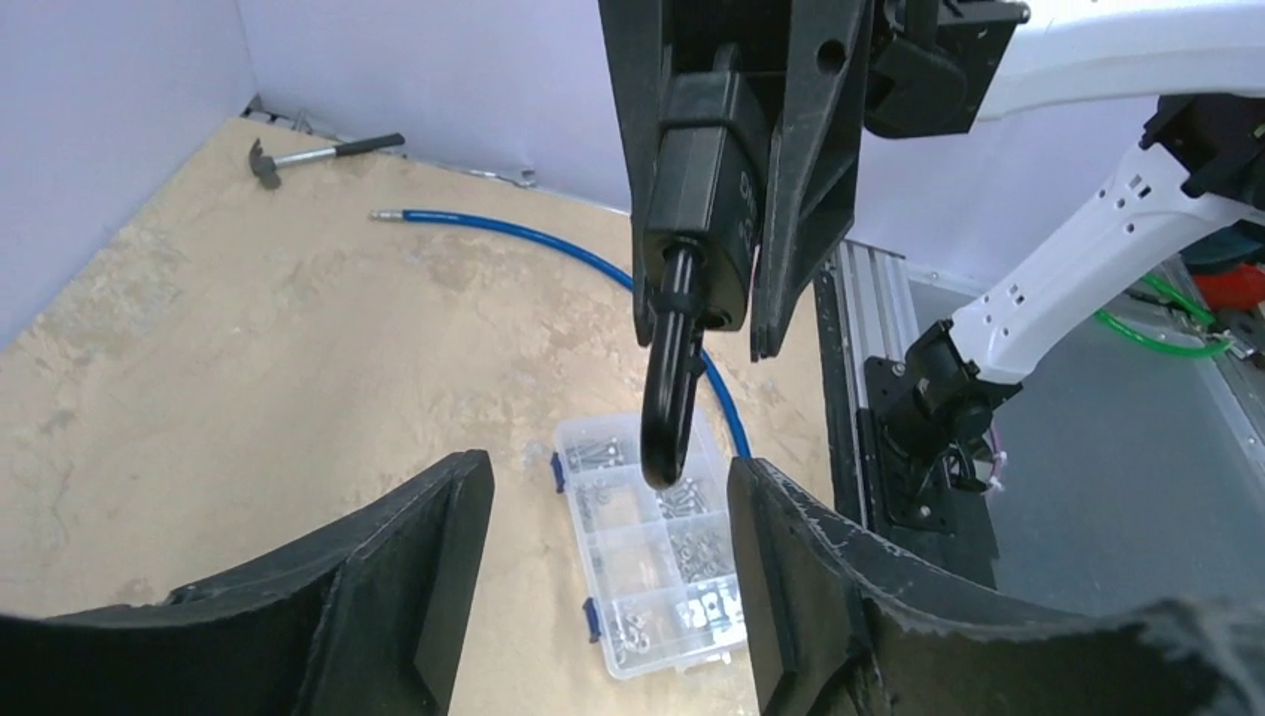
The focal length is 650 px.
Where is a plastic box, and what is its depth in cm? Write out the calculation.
Location: (657, 548)
Opposite edges: (631, 413), (674, 666)
Apparent size = √((674 − 631)² + (666 − 413)²) = 257 px
Physical size ≈ 20.0 cm
Distance from the camera = focal length × physical size ÷ apparent size = 650 × 20.0 ÷ 257 = 50.6 cm
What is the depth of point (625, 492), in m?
0.51
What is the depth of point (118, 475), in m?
0.47
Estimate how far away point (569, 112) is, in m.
0.74
